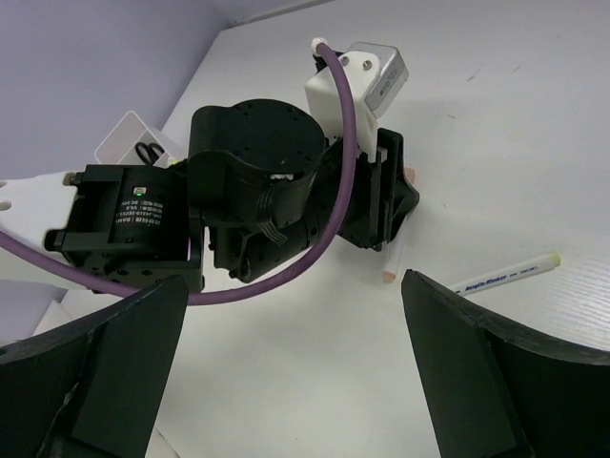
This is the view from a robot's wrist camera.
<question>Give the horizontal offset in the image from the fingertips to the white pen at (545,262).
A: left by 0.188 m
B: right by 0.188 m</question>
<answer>B: right by 0.188 m</answer>
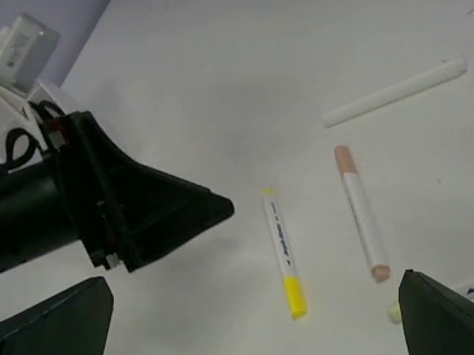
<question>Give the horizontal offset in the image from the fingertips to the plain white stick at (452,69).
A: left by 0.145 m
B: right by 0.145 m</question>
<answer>B: right by 0.145 m</answer>
